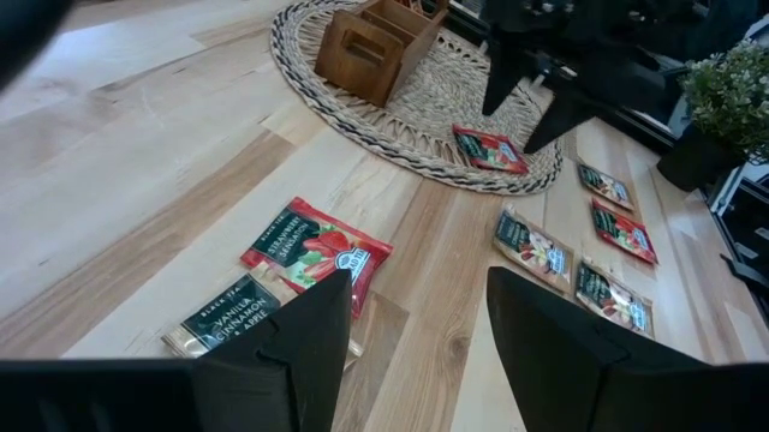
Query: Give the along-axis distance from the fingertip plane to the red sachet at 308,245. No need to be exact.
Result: 13 cm
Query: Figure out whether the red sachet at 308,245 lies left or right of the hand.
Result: Left
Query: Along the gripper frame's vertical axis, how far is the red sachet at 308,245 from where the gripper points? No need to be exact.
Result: Down by 4 cm
